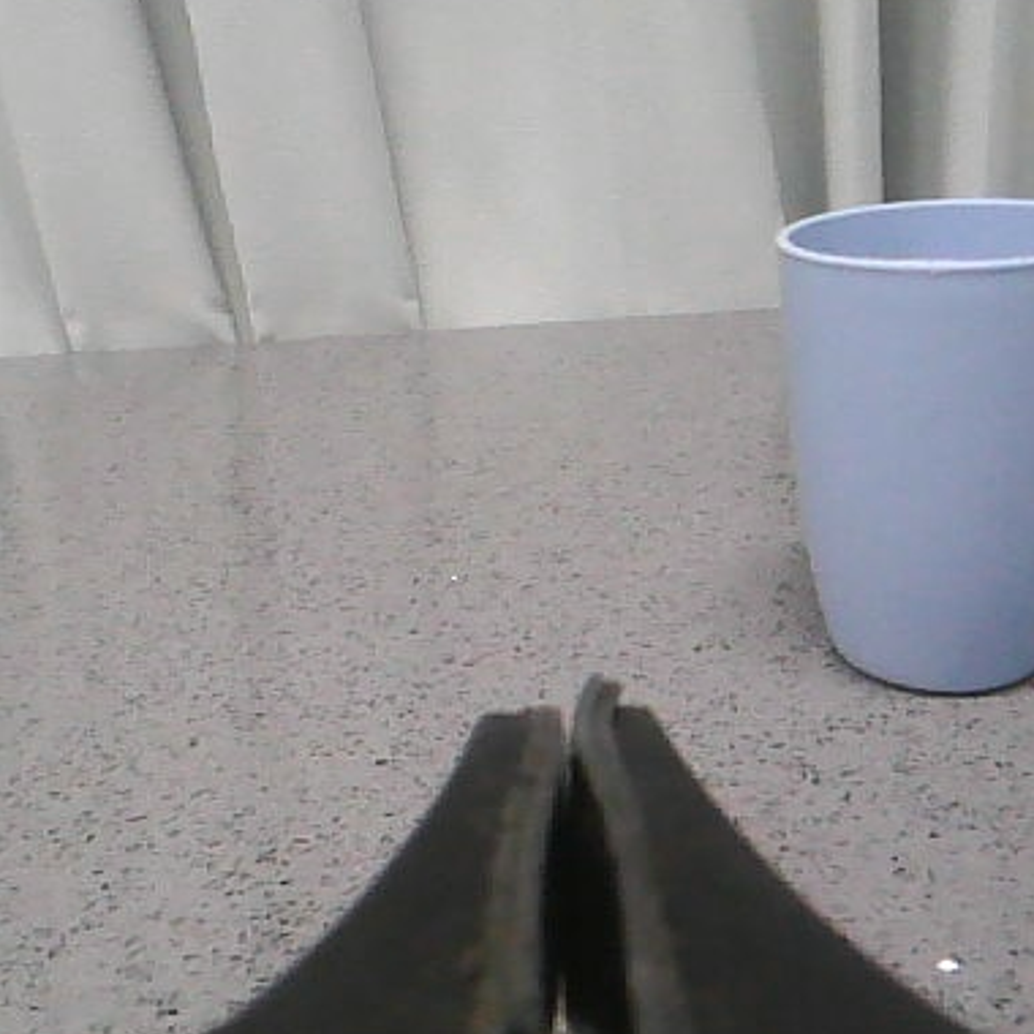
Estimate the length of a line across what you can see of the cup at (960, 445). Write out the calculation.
Physical size ≈ 12.1 cm
Opposite edges: (960, 199), (960, 692)
Size in pixels = 692 − 199 = 493 px
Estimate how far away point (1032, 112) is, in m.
0.68
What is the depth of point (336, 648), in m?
0.36
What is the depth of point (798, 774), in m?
0.29
